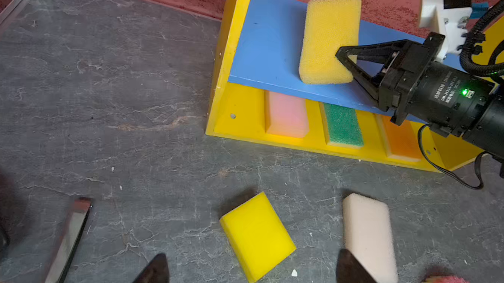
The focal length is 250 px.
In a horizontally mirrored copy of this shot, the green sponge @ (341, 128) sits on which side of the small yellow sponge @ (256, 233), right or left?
Left
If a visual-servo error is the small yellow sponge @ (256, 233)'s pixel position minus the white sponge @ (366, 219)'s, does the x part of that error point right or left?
Left
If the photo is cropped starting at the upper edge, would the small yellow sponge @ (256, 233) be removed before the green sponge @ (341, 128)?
No
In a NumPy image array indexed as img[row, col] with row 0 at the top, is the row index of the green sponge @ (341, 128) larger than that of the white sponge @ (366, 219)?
No
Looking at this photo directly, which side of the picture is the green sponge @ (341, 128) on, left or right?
Right
